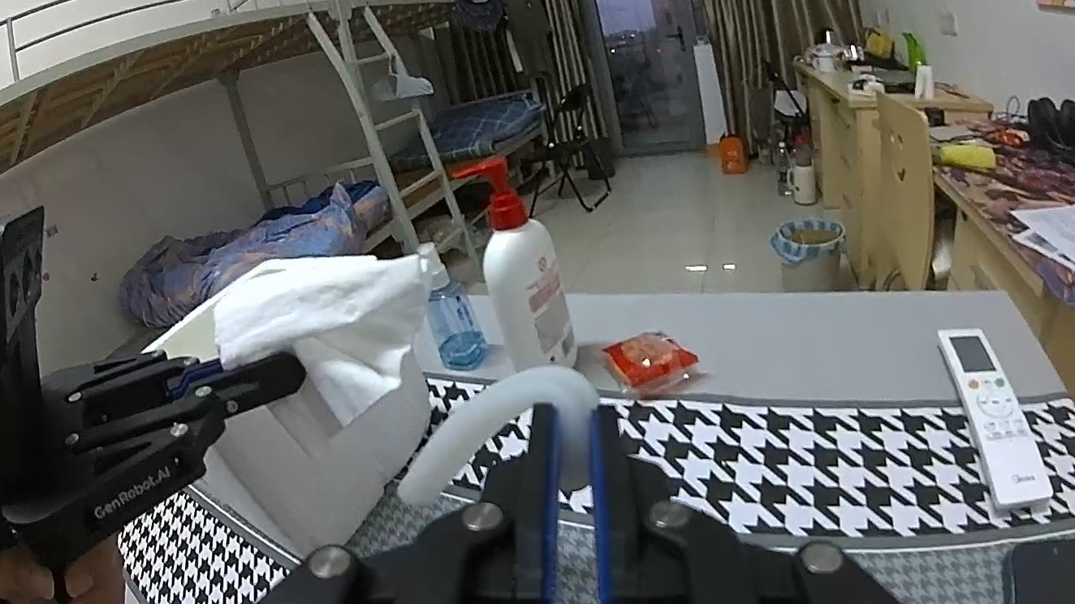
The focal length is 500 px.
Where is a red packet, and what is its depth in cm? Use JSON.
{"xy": [649, 360], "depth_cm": 40.3}
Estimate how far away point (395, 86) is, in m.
2.010
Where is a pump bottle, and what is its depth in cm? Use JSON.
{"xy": [526, 289], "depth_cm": 38.5}
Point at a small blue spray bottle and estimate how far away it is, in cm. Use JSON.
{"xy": [453, 322], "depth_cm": 47.5}
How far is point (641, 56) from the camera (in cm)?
359.3
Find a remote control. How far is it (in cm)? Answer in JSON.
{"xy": [993, 419], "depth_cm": 25.0}
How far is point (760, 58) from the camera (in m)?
3.129
